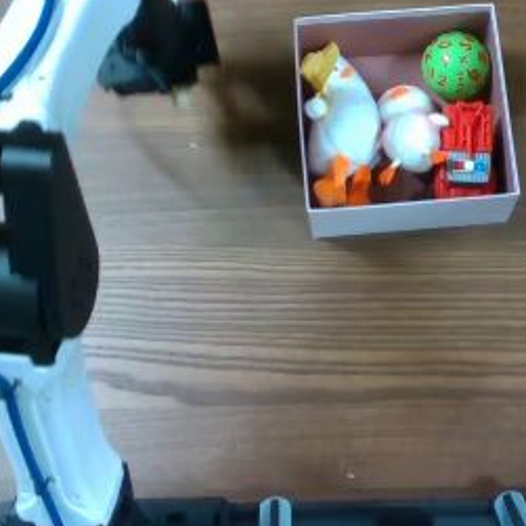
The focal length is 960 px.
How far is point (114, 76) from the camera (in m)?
0.796
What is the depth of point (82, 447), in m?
0.631
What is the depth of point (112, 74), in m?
0.797
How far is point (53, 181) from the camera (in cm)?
47.9
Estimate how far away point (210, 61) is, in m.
0.798
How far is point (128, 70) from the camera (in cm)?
79.7
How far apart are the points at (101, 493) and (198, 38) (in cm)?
36.7
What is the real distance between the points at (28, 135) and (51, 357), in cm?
12.9
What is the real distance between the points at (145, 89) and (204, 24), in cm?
7.4
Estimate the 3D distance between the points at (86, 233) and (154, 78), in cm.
28.7
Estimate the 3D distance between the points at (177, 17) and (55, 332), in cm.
32.7
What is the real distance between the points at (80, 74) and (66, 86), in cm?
2.5
